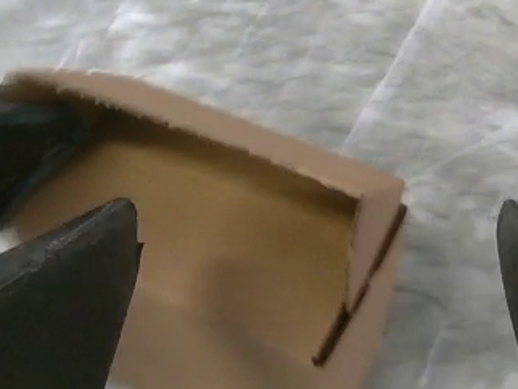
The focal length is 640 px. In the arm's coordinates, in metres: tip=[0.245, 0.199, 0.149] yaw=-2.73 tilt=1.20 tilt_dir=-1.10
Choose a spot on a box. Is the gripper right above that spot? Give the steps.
Box: at (271, 233)
Spot straight below the gripper: (340, 241)
Offset right in the image ≈ -0.021 m
Offset up in the image ≈ 0.003 m
Image right, in the arm's axes = (cos(yaw), sin(yaw)) = (cos(-2.73), sin(-2.73)) = (-0.916, -0.400)
Image up, in the arm's axes = (-sin(yaw), cos(yaw)) = (0.400, -0.916)
Move = offset right · image right + offset up · image up = -0.021 · (-0.916, -0.400) + 0.003 · (0.400, -0.916) = (0.020, 0.006) m
New position = tip + move = (0.245, 0.199) + (0.020, 0.006) = (0.265, 0.205) m
Length of the move = √(0.020² + 0.006²) = 0.021 m
Lined up (within 0.02 m)? 0.021 ≥ 0.02, so no
